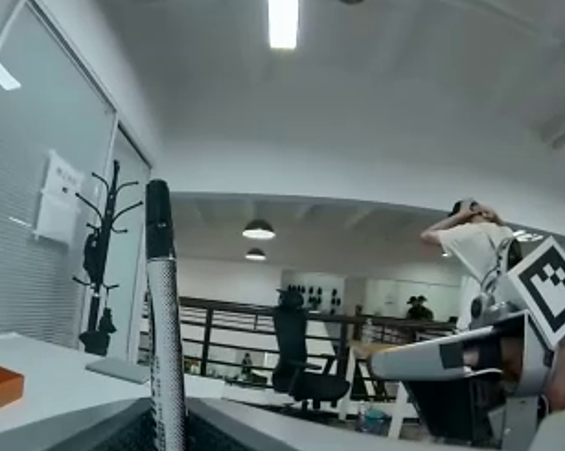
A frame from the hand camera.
**How far away from the viewer does the black-and-white pen located at column 162, row 383 sit?**
0.08 m

**Is point column 140, row 219 further away from the camera than point column 192, row 262?**
No

**Which has the larger depth value, point column 265, row 398 or point column 322, row 212?**
Point column 322, row 212

**How far does the camera sit from point column 319, row 394?**
2.06 m

**distance the black-and-white pen located at column 162, row 383 and point column 140, row 219**
2.78 m

**How far into the scene is point column 308, row 50, counting from the camera?**
2.78 m

**Depth to point column 299, row 45, please.**
2.71 m

**Taking depth into account, what's the distance between point column 308, row 50 and point column 319, row 394?**
3.13 m

